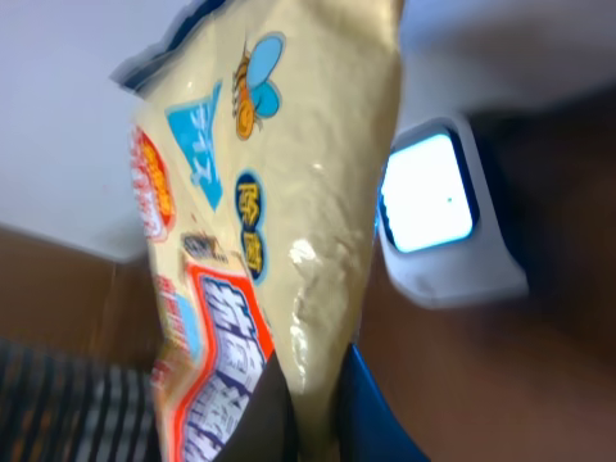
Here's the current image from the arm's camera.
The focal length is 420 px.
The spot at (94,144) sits 21 inches from the camera.
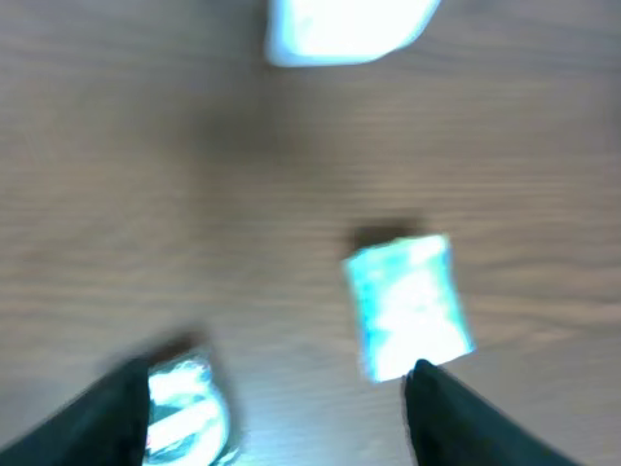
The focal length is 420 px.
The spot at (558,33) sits 14 inches from the camera.
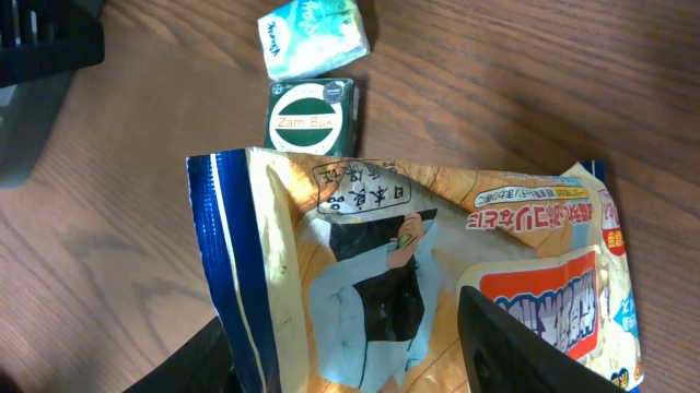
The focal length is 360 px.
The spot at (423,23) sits 10 inches from the camera.
